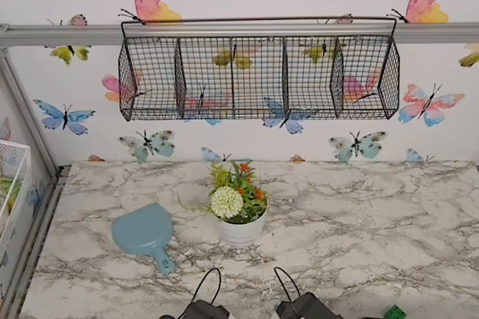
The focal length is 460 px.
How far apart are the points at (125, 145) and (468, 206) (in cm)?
89.8
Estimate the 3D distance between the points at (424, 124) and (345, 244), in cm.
38.0
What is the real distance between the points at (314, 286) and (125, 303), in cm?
41.0
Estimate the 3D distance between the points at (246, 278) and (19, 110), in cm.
66.2
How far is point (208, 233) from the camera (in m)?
1.108
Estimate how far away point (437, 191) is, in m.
1.199
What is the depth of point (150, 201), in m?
1.172
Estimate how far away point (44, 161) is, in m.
1.205
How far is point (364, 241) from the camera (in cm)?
109.1
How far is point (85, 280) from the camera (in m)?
1.026
